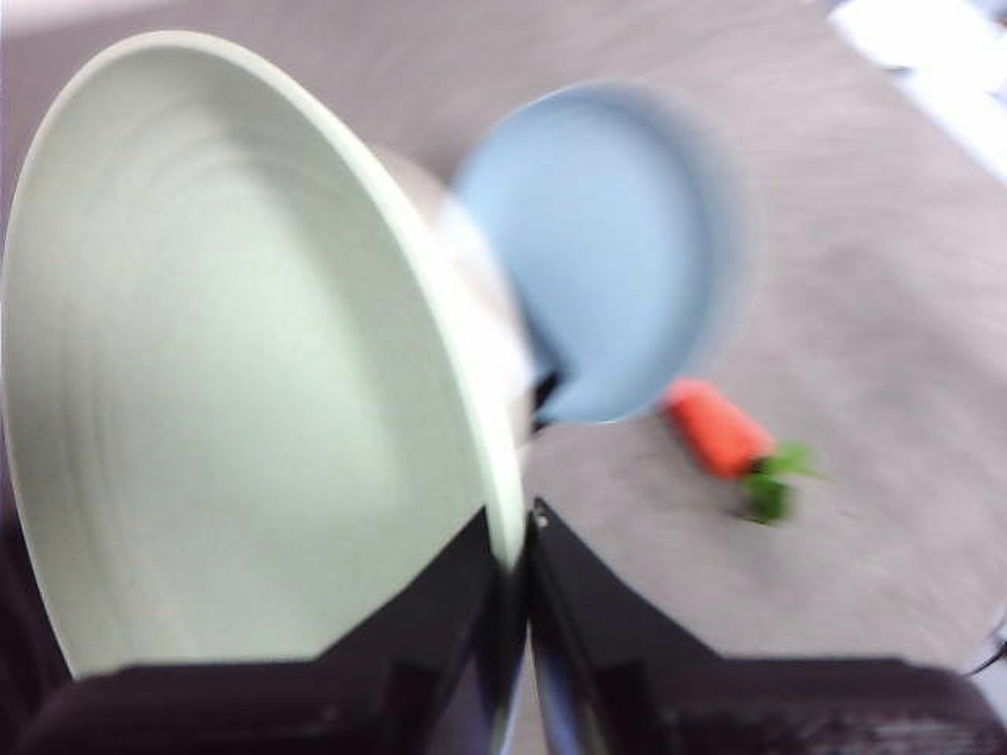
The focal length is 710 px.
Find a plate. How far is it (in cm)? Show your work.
Location: (595, 192)
Opposite edges: (557, 94), (668, 385)
Apparent size = √((668 - 557)² + (385 - 94)²) = 311 px
Actual size ≈ 18.3 cm
Distance from the camera = focal length × actual size / apparent size = 710 × 18.3 / 311 = 41.8 cm
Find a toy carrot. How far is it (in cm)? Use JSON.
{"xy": [729, 441], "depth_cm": 49.6}
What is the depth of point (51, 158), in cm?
18.2
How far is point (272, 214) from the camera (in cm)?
16.6
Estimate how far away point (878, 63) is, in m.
0.859
